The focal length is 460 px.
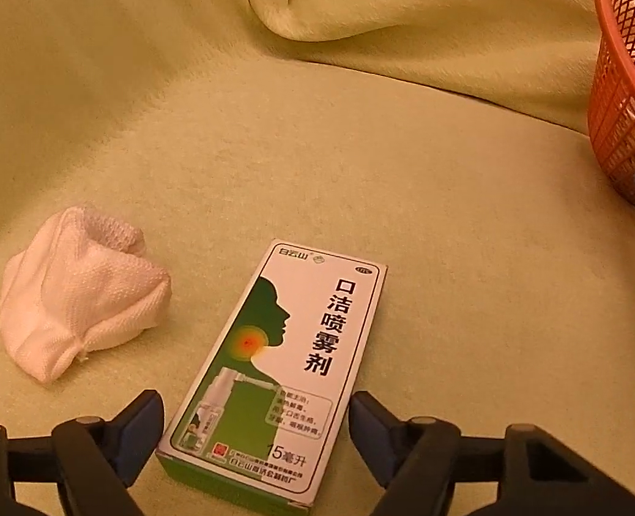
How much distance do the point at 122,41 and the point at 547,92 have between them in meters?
0.392

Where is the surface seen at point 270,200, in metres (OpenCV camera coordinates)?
(-0.029, -0.036, 0.288)

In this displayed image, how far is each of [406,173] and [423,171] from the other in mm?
15

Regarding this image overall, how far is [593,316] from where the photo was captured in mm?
235

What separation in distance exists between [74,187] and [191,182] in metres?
0.078

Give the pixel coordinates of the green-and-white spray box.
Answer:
[276, 377]

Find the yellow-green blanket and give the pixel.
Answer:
(24,113)

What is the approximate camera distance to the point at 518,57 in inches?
16.09

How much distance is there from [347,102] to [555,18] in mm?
235

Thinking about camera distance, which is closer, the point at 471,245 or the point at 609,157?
the point at 471,245

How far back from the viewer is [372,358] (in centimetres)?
20.9

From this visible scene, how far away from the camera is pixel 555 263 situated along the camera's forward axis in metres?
0.265

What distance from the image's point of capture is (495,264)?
0.850 ft

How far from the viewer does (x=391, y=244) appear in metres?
0.266

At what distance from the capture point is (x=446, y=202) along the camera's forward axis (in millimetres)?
300

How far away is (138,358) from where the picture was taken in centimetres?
19.8

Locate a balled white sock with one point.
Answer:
(81, 302)

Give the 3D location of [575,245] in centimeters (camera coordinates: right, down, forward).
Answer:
(17.6, -1.1, 27.9)

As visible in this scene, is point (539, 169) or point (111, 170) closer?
point (111, 170)
